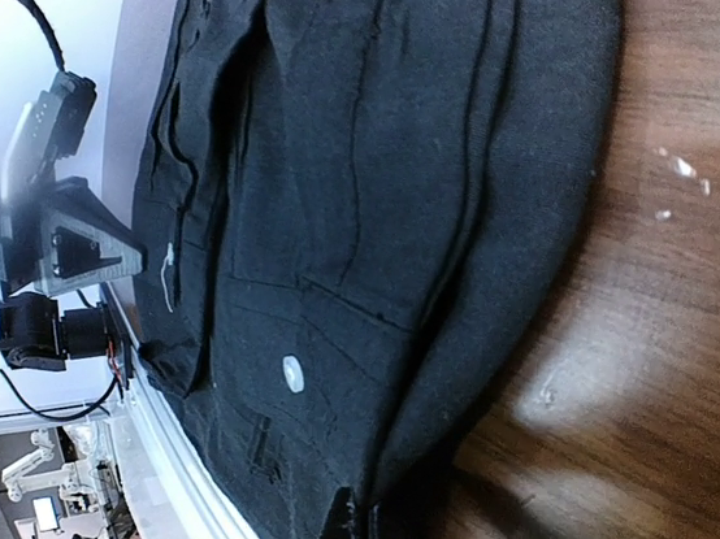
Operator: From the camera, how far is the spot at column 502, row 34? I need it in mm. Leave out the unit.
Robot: 73
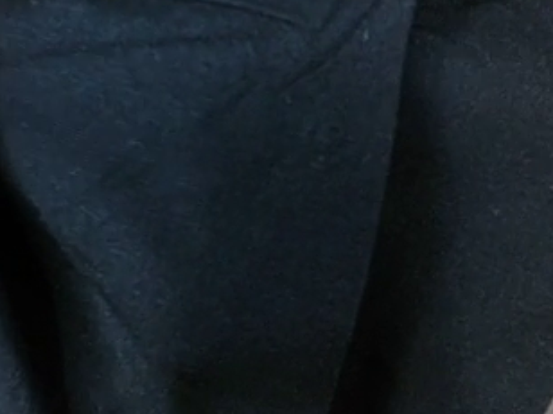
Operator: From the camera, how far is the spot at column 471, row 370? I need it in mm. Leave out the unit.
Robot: 112
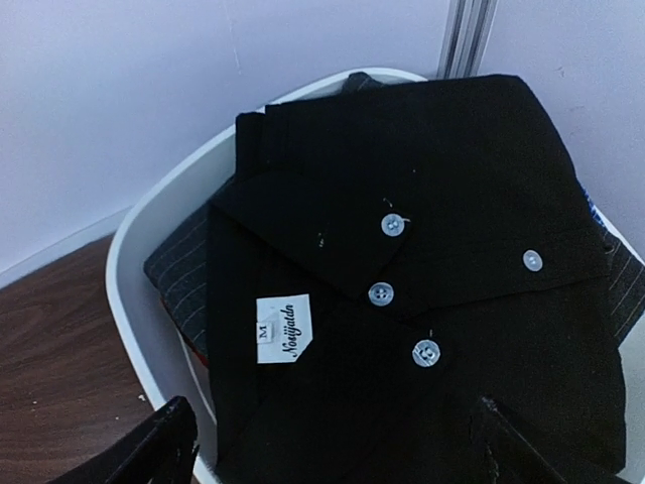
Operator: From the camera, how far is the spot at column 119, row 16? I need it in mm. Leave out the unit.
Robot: 167
